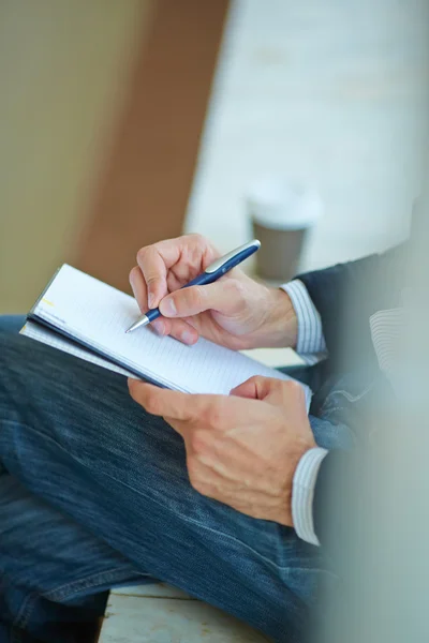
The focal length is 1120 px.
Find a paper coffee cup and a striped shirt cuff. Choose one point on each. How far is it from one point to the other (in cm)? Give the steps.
Paper coffee cup: pixel (281, 224), depth ≈ 131.8 cm
Striped shirt cuff: pixel (306, 494), depth ≈ 71.2 cm
Offset in the image plane ≈ 22.4 cm
Depth offset = 131.8 − 71.2 = 60.6 cm
Straight-line distance = √(offset in the image plane² + depth offset²) = √(22.4² + 60.6²) = 64.6 cm
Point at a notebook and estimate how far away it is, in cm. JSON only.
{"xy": [136, 352], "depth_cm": 77.9}
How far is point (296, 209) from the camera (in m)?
1.318
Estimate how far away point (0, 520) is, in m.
0.843
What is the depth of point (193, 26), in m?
1.826
